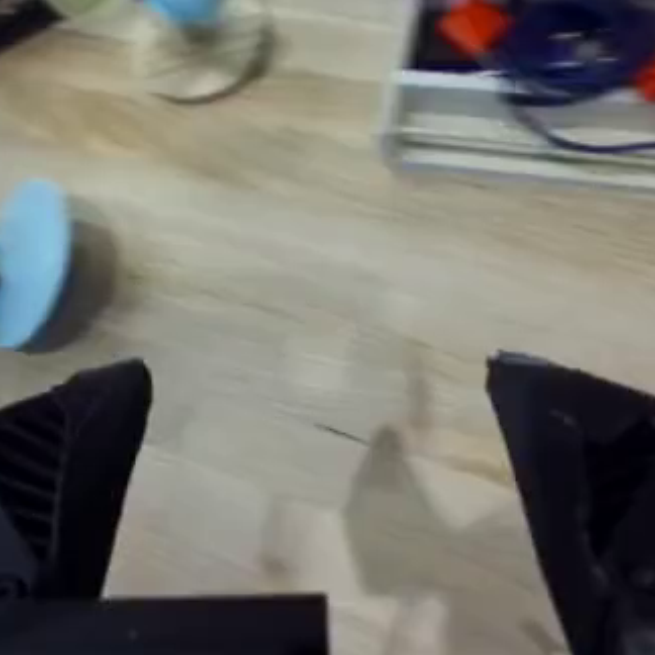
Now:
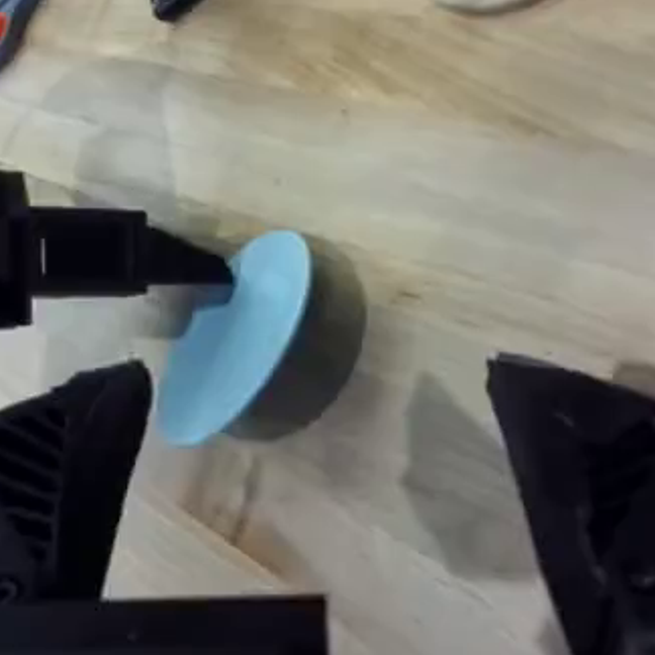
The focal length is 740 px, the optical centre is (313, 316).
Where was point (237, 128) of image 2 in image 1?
[3, 164]
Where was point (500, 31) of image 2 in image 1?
[193, 114]
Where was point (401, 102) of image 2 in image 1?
[129, 153]
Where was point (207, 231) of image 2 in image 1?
out of view
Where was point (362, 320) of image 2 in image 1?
[102, 296]
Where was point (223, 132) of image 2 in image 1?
out of view
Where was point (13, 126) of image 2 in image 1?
out of view
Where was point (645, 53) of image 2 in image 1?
[276, 135]
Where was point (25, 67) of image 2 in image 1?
out of view
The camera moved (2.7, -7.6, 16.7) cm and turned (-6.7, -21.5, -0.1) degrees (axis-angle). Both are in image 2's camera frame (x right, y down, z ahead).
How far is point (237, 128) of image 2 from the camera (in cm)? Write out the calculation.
In image 1: (3, 164)
Lens distortion: small
With the camera's turn undone = (3, 164) rotated by (6.7, 21.5, 0.1) degrees = (293, 86)
Disparity in x = 293 − 237 = 56 px
Pixels from centre = 293 − 313 = -20 px
Depth = (focal length × move right − pixels from centre × move ahead) ÷ disparity = (740 × 2.7 − (-20) × 16.7) ÷ 56 = (1998 − (-334)) ÷ 56 = 2332 ÷ 56 = 41.6 cm
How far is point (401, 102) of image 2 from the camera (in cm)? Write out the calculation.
In image 1: (129, 153)
Lens distortion: small
With the camera's turn undone = (129, 153) rotated by (6.7, 21.5, 0.1) degrees = (410, 63)
Disparity in y = 63 − 102 = -39 px
Pixels from centre = 63 − 316 = -253 px
Depth = (focal length × move down − pixels from centre × move ahead) ÷ disparity = (740 × (-7.6) − (-253) × 16.7) ÷ (-39) = (-5624 − (-4225.1)) ÷ (-39) = -1398.9 ÷ (-39) = 35.9 cm
